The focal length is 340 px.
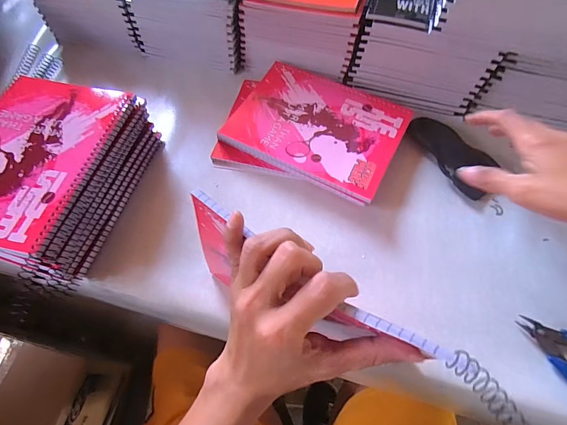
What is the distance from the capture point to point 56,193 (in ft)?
1.016

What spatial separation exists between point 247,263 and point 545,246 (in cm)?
34.2

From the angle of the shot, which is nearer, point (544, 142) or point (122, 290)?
point (544, 142)

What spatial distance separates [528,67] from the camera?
0.394m

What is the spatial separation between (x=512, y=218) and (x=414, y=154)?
12.3 cm

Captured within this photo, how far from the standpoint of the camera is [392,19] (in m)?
0.386

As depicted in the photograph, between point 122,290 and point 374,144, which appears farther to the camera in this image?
point 374,144

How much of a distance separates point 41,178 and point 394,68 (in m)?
0.423

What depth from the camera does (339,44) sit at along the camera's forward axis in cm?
42.7

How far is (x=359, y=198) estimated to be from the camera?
1.249 ft

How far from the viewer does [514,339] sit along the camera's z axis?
13.39 inches

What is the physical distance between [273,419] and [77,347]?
1.874ft

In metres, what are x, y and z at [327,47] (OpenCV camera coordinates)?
(0.057, -0.216, 0.437)

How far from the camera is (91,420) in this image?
781 mm

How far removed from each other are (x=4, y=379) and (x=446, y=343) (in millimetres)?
848

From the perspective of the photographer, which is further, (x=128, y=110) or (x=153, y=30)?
(x=153, y=30)

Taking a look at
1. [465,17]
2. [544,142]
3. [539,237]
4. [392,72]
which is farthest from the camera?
[392,72]

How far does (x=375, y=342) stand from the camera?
22.0cm

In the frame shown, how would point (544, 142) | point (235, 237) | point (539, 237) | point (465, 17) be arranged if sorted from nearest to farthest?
point (235, 237), point (544, 142), point (465, 17), point (539, 237)

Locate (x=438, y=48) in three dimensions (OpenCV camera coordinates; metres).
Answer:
(0.179, -0.192, 0.399)

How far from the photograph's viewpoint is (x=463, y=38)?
377 millimetres

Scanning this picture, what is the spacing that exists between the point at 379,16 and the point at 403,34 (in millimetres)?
35

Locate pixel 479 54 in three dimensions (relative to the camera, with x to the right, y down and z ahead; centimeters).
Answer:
(22.0, -17.9, 38.9)
